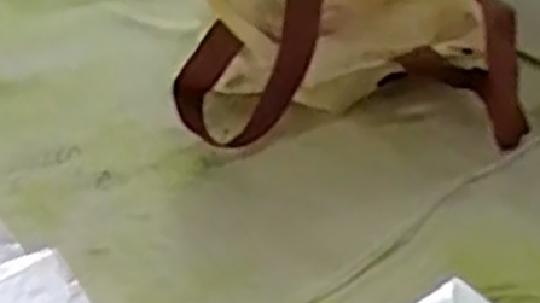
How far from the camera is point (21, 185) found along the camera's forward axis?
25.72 inches

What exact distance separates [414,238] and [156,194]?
17.1 cm

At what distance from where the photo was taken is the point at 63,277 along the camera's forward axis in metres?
0.528

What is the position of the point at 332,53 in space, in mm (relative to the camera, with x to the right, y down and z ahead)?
(44, -68, 666)

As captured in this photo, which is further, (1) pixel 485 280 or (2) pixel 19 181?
(2) pixel 19 181

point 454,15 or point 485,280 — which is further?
point 454,15

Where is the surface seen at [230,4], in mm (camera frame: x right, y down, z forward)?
(-30, -109, 717)

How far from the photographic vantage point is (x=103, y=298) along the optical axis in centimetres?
53.0

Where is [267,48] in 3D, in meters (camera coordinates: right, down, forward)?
(-0.002, -0.072, 0.675)

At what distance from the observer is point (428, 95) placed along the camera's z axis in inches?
28.79

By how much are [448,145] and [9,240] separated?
30.3 centimetres

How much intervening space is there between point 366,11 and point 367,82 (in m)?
0.058

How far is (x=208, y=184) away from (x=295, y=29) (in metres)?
0.117

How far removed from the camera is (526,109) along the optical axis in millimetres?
697

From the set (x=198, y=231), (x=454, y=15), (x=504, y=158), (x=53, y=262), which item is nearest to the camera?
(x=53, y=262)

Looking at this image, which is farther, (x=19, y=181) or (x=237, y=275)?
(x=19, y=181)

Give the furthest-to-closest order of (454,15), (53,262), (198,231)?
1. (454,15)
2. (198,231)
3. (53,262)

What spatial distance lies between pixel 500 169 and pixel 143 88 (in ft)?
0.897

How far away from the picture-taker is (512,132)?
26.27 inches

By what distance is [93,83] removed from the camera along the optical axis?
0.726 meters

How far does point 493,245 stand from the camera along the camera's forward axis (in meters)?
0.584

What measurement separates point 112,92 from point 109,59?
1.21 inches

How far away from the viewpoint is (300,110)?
658 mm
